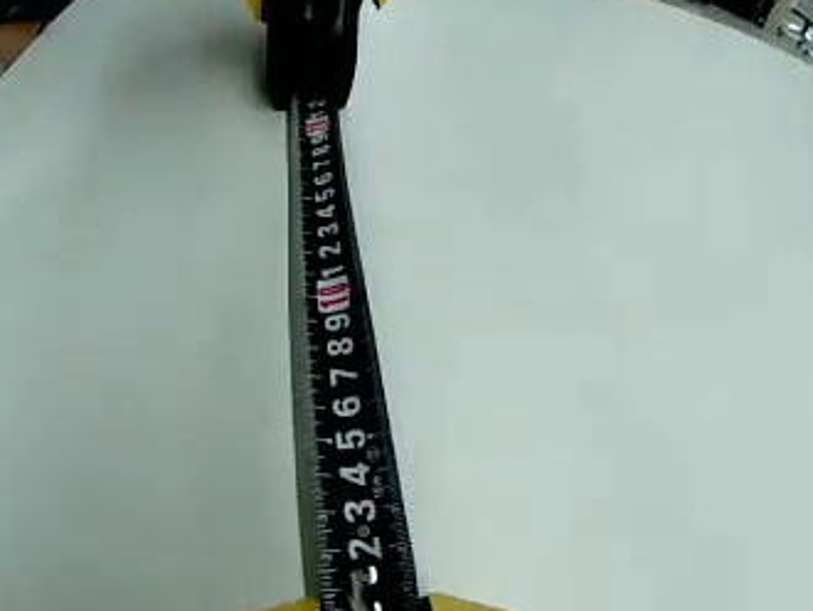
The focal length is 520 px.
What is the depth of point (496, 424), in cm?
15.8
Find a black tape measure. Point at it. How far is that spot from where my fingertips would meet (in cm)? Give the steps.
Where the fingertips would meet: pixel (400, 593), depth ≈ 12.5 cm
Black tape measure: pixel (343, 424), depth ≈ 14.1 cm
Ahead = object depth − fingertip depth = 14.1 − 12.5 = 1.6 cm
Right of the fingertips ≈ -1.5 cm
Down from the fingertips ≈ -4.3 cm
Distance = √(ahead² + right² + down²) = √(1.6² + (-1.5)² + (-4.3)²) = 4.8 cm
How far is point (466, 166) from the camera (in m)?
0.22
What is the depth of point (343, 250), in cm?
17.4
